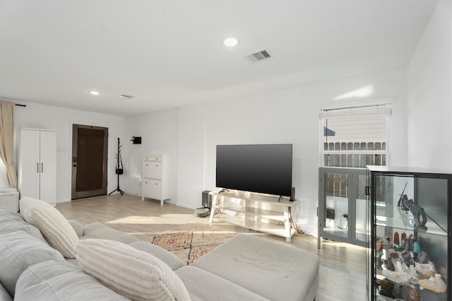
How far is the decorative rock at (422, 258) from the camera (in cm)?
157.7
